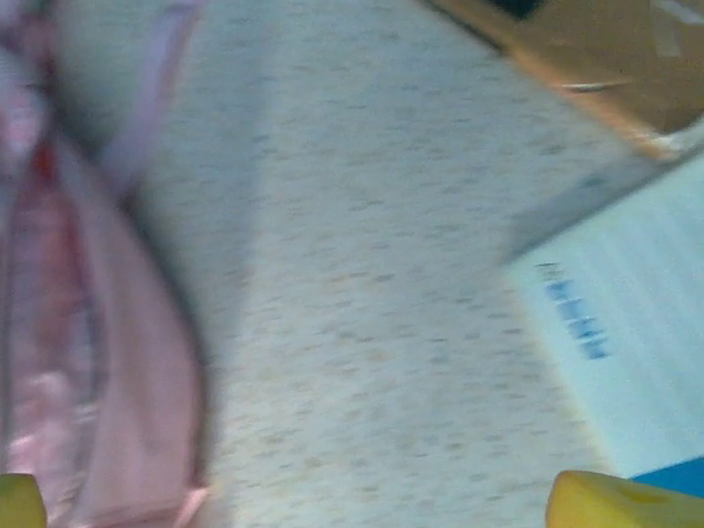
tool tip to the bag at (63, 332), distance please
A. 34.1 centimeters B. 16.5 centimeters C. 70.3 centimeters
B
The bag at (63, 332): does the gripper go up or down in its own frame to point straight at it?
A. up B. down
B
